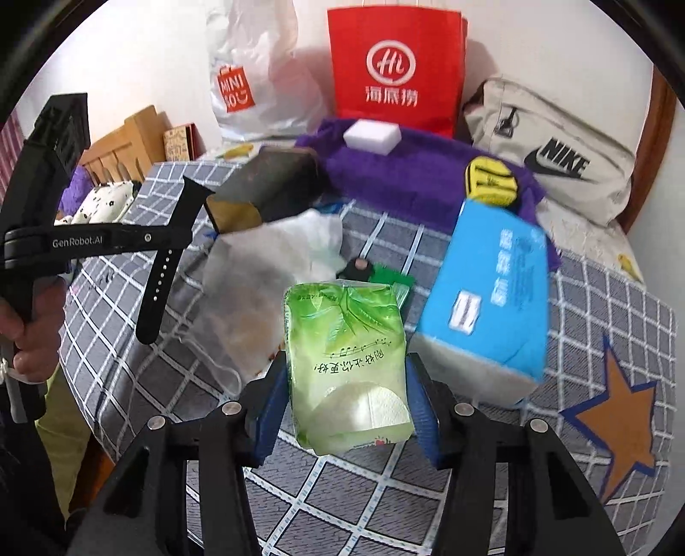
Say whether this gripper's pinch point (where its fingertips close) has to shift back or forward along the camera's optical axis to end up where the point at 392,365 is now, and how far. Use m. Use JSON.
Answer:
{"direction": "back", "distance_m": 0.022}

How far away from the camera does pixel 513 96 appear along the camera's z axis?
0.277 meters

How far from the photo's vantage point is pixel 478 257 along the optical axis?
0.553 ft

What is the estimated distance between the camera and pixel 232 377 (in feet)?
0.586

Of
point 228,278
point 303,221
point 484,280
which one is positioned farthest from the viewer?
point 303,221

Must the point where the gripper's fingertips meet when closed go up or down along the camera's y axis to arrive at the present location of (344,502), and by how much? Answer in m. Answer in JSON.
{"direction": "down", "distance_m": 0.096}

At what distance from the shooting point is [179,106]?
580 millimetres

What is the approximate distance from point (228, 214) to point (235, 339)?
4.97 inches

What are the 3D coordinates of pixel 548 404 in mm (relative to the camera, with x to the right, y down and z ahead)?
(156, 89, 147)

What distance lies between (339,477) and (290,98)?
0.534 metres

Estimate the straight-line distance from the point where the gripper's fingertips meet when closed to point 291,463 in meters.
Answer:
0.088

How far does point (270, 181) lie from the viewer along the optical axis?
0.233 meters

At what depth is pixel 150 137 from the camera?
605 mm

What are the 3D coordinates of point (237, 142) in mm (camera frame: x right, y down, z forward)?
(-241, -324, 472)

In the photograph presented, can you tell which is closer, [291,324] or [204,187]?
[291,324]

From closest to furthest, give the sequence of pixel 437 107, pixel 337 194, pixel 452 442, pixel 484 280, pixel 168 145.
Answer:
pixel 452 442
pixel 484 280
pixel 337 194
pixel 437 107
pixel 168 145

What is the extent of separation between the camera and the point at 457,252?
0.575ft

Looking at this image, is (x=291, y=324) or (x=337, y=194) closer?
(x=291, y=324)

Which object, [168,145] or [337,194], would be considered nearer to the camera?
[337,194]

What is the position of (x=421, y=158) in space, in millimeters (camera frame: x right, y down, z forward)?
(118, -213, 373)

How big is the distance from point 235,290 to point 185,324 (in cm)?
6.4

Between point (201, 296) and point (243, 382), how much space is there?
0.333 ft

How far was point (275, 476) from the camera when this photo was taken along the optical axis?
0.453 ft

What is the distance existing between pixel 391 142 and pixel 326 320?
350mm

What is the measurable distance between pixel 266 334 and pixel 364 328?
106 millimetres

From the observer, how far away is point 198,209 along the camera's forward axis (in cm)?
17.7

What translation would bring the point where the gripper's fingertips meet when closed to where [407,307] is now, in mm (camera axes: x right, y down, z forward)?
(48, -23, 85)
